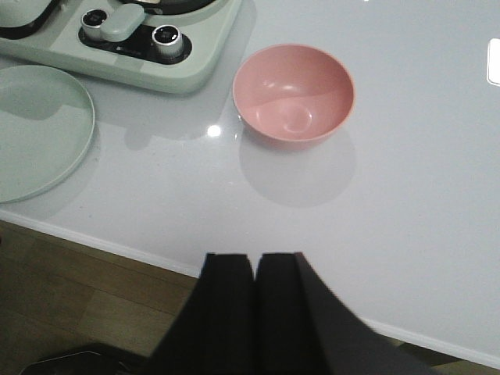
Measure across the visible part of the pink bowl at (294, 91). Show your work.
Real span ~ 13.2 cm
Edges: (232, 84), (352, 102)
Span in the image = sqrt((352 - 232)**2 + (102 - 84)**2) = 121 px
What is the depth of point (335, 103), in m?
0.44
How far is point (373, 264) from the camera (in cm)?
39.4
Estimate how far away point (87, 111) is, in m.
0.46
